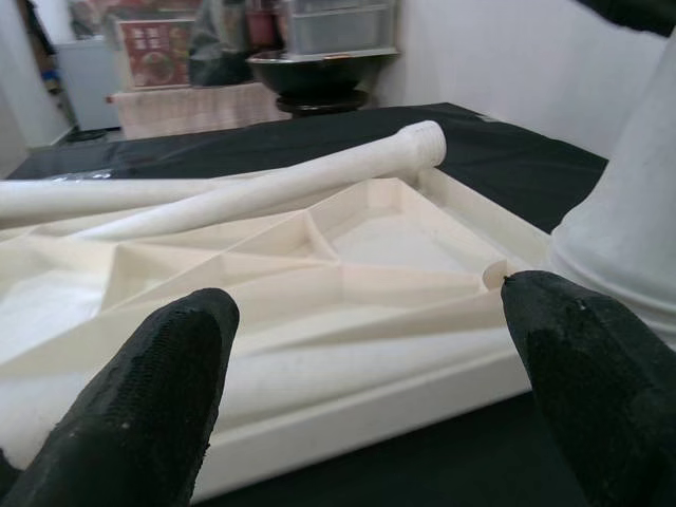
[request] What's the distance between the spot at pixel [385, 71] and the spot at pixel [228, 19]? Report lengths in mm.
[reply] 495 mm.
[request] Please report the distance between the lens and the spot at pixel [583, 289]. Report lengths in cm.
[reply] 8.3 cm.
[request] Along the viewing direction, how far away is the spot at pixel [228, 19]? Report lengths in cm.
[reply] 124.9 cm.
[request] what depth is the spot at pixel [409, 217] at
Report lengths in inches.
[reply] 16.7 in.
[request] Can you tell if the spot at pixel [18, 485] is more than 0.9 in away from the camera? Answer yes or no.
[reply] Yes.
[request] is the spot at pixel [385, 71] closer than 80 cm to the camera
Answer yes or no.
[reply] No.
